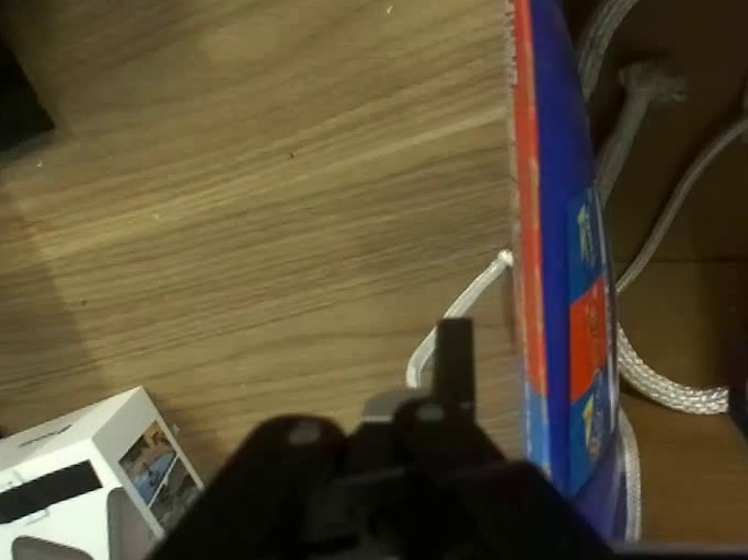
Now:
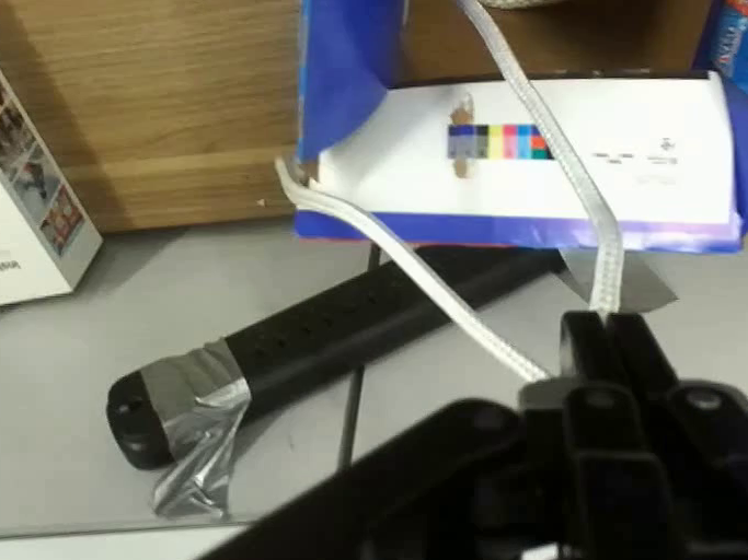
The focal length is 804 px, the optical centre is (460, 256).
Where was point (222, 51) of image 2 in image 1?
hidden
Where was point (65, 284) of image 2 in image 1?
out of view
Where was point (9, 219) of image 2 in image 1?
out of view
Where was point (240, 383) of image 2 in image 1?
out of view
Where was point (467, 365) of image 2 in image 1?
out of view
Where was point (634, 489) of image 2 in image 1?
on the gripper
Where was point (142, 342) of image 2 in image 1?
out of view
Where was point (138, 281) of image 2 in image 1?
out of view
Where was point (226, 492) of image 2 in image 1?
out of view
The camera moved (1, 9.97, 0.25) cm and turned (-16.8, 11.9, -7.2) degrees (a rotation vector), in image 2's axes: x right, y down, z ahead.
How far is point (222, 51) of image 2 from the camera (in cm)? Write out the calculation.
Match in image 1: hidden, so can't triangulate
Depth by eye ≈ 48.2 cm
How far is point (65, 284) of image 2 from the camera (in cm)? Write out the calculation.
Match in image 1: out of view, so can't triangulate
Depth by eye ≈ 52.0 cm
